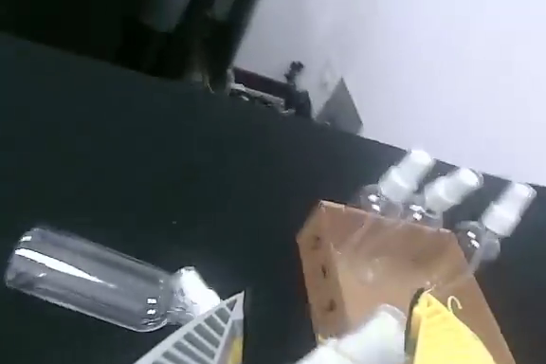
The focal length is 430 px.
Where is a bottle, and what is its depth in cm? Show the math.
Location: (60, 267)
Endpoints: (103, 319), (121, 254)
Size in the image = sqrt((121 - 103)^2 + (319 - 254)^2) = 67 px
Physical size: about 4.4 cm
Depth = focal length * physical size / size in the image = 430 * 4.4 / 67 = 28.2 cm
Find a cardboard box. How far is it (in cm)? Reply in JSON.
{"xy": [418, 255], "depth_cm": 43.4}
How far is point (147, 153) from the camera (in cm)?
39.8
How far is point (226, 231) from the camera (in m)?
0.378
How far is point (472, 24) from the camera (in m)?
0.944
